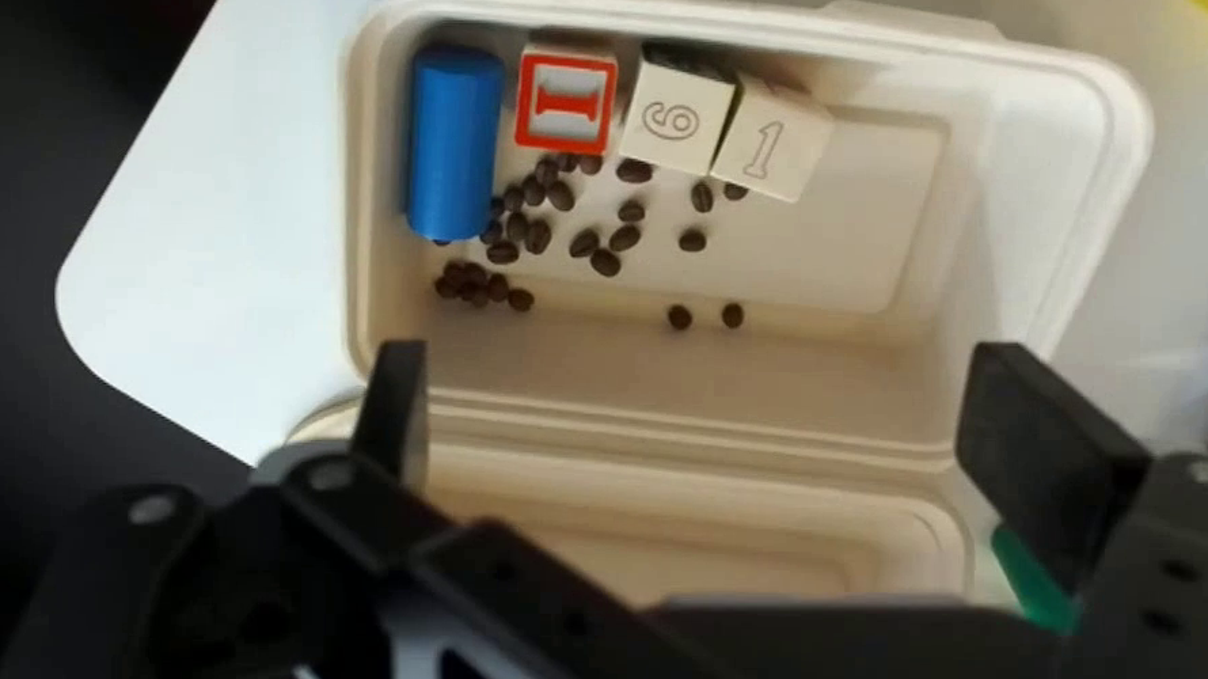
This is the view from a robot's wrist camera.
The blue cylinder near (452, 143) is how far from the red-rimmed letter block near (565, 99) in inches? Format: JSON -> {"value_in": 1.6}
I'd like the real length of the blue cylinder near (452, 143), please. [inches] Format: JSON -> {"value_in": 2.6}
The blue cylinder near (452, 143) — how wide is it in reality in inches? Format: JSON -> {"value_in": 1.1}
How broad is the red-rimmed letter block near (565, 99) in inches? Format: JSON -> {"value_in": 1.2}
